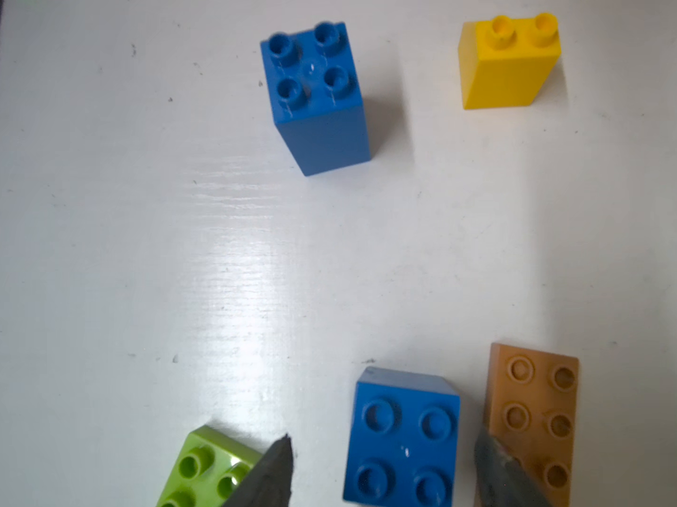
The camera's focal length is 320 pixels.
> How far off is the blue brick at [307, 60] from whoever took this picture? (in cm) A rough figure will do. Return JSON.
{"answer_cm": 11}
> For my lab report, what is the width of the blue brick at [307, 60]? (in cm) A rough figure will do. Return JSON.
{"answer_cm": 3}
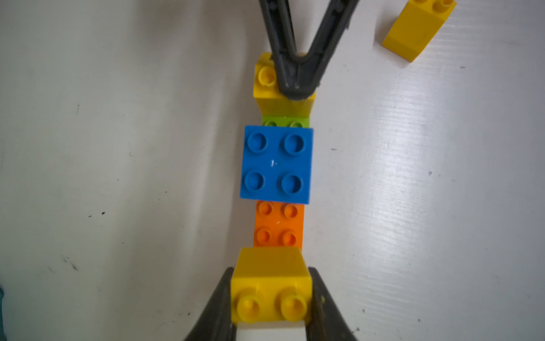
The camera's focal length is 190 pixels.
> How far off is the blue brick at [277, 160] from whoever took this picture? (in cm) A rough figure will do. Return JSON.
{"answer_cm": 10}
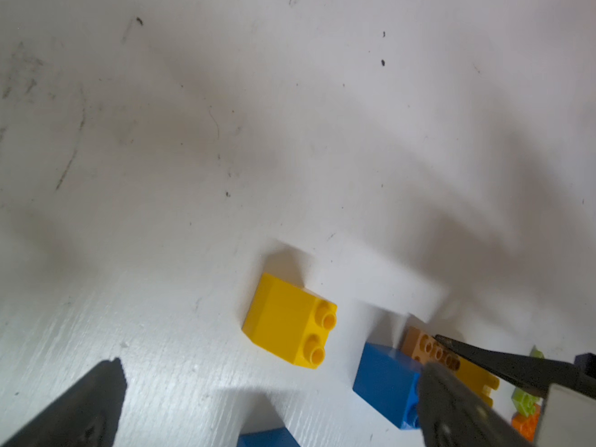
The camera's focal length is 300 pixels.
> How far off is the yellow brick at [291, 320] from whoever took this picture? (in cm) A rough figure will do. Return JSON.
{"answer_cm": 15}
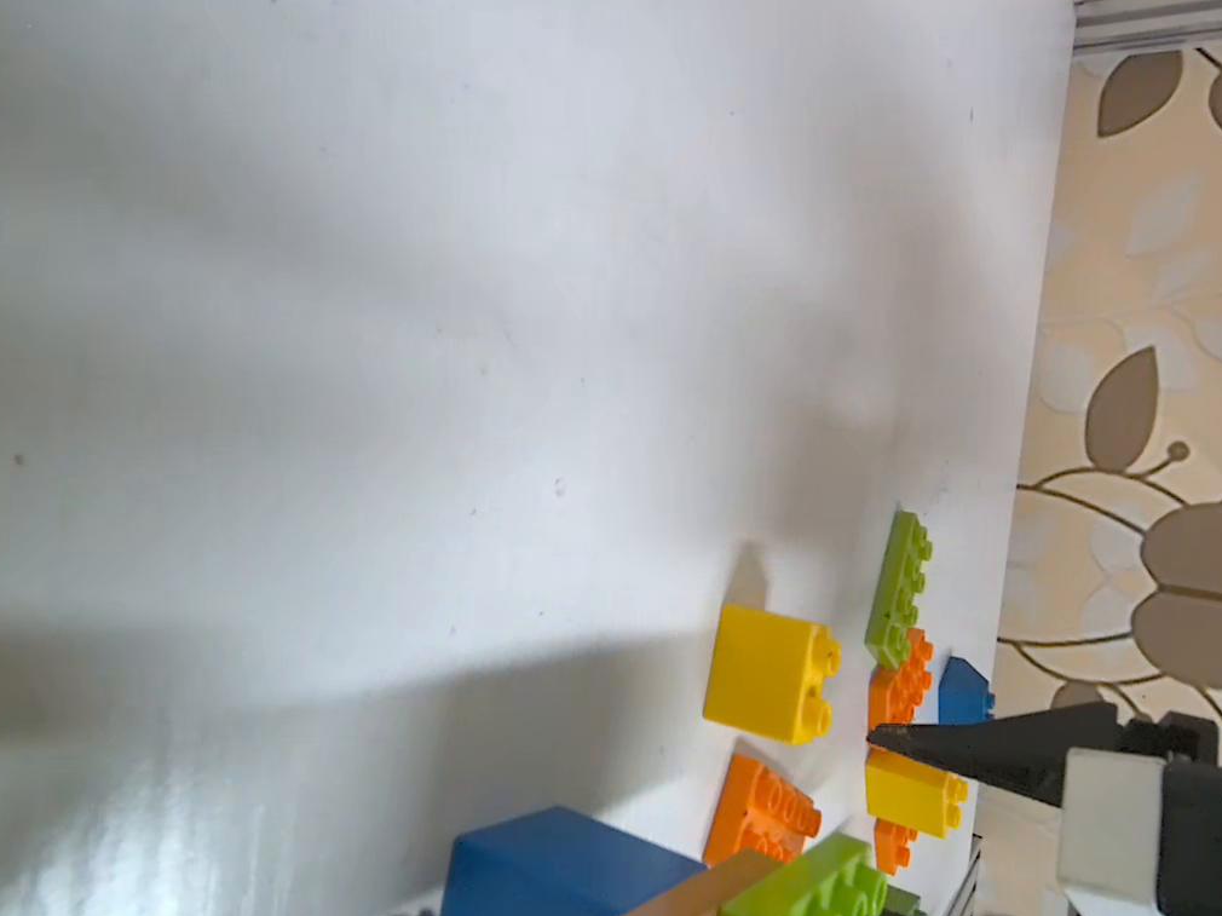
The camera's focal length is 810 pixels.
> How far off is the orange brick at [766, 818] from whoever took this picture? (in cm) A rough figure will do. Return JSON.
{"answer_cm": 26}
